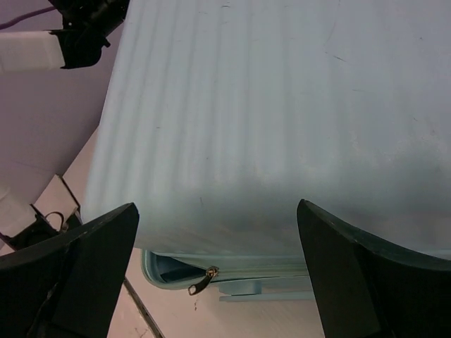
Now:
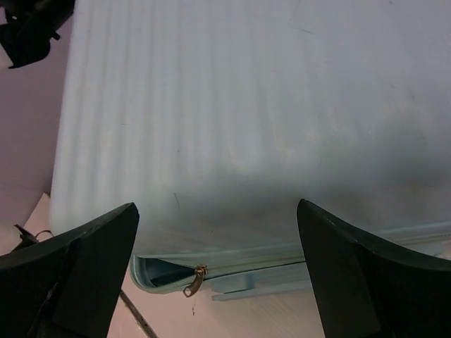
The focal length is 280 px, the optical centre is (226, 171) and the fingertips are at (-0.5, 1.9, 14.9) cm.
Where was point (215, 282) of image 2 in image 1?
[224, 285]
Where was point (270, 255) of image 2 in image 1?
[282, 264]
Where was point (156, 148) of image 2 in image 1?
[184, 151]
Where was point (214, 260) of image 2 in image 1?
[226, 264]
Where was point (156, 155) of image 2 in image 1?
[183, 158]
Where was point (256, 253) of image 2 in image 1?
[268, 261]
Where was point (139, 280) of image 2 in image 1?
[149, 274]
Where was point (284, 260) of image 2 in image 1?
[293, 271]
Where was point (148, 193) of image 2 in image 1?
[174, 194]
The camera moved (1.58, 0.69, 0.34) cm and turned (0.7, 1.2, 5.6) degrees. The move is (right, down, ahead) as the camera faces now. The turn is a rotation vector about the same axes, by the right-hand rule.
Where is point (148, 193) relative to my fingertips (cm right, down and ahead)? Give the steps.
Same point in image 1: (174, 194)
Lens distortion: small
With the camera's turn undone = (174, 194) rotated by (-0.7, -1.2, -5.6) degrees = (171, 203)
Parallax in x = 171 - 148 = 23 px
Pixels from centre = 171 - 226 = -55 px
Depth = (focal length * move right - pixels from centre * move ahead) / parallax = (280 * 1.58 - (-55) * 0.34) / 23 = (442.4 - (-18.7)) / 23 = 461.1 / 23 = 20.0 cm
Right of the camera = (x - centre x) * depth / focal length = (148 - 226) * 20.0 / 280 = -5.6 cm
Down from the camera = (y - centre y) * depth / focal length = (193 - 171) * 20.0 / 280 = 1.6 cm
Offset = (right, down, depth) - fingertips = (-5.6, 1.6, 20.0) - (-0.5, 1.9, 14.9) = (-5.1, -0.3, 5.1) cm
Would closing now pinch that exact spot? no
